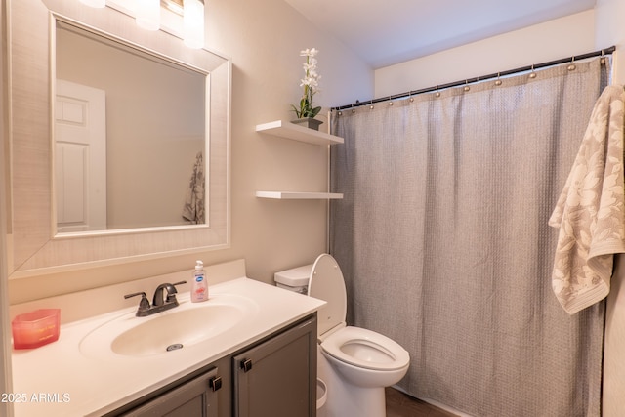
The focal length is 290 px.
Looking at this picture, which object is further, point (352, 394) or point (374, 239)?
point (374, 239)

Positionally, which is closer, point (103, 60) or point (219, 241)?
point (103, 60)

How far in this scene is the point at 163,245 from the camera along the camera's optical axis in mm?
1211

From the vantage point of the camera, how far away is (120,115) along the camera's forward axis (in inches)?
43.4

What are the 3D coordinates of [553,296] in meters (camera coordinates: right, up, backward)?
(1.19, -0.44, -1.45)

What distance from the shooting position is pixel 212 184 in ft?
4.50

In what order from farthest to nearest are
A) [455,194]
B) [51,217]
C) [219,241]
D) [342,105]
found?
[342,105] > [455,194] > [219,241] > [51,217]

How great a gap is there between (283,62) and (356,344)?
1.72 meters

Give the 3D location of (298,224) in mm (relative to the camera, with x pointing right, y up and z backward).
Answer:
(-93, -102, -1914)

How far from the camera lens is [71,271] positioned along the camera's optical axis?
0.99m

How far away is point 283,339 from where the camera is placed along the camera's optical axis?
104cm

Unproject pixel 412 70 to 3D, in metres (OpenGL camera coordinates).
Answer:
(0.83, 1.13, -2.41)

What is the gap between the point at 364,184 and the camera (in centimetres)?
206

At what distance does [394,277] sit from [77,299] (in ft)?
5.42

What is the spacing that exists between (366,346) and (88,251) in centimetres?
146

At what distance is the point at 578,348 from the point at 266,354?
4.90ft

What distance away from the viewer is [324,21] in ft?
6.30

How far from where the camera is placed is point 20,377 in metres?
0.71

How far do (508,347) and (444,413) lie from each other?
588 mm

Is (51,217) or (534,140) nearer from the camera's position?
(51,217)

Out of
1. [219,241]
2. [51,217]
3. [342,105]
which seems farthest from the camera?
[342,105]

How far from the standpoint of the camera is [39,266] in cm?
91

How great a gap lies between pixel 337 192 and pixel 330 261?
0.60m
